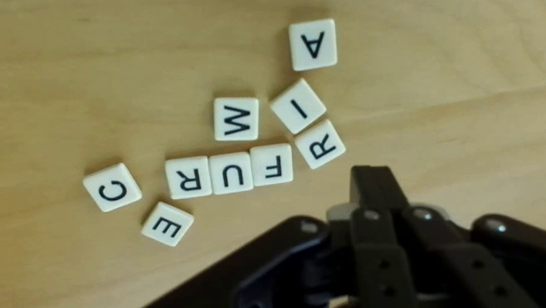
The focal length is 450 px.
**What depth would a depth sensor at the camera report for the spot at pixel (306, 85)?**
18.7 cm

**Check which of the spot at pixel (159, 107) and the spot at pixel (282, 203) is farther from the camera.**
The spot at pixel (282, 203)

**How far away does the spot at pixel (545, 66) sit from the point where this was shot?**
20.4 cm

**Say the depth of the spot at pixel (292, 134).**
20.2 cm

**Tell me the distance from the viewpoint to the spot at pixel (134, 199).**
20.3 cm

